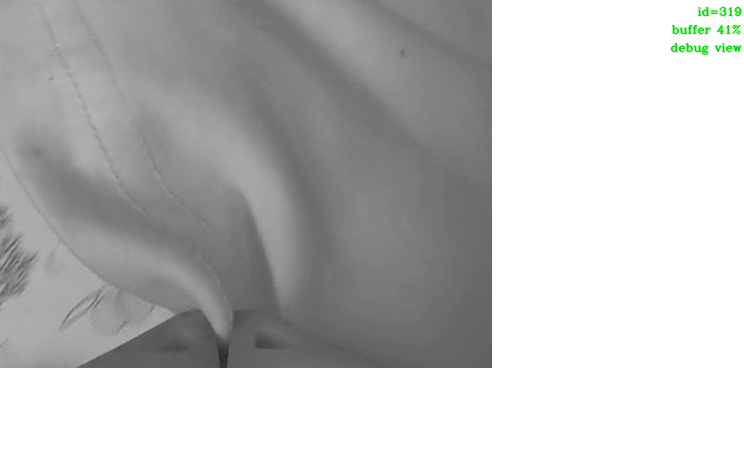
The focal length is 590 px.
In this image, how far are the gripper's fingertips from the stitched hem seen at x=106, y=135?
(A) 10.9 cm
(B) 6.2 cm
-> (B)
